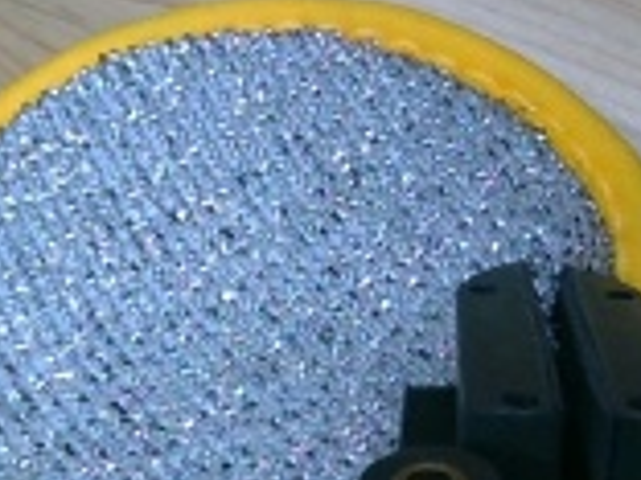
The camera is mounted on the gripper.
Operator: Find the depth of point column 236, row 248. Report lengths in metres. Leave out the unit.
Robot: 0.116
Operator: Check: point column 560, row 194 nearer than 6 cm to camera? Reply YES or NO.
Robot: NO
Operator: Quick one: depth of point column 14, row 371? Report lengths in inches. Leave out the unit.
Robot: 4.4
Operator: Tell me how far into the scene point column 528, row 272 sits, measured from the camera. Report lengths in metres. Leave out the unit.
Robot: 0.107
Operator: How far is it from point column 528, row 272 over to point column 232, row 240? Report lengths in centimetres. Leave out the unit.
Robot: 3.8
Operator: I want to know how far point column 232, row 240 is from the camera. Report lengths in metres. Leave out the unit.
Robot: 0.117
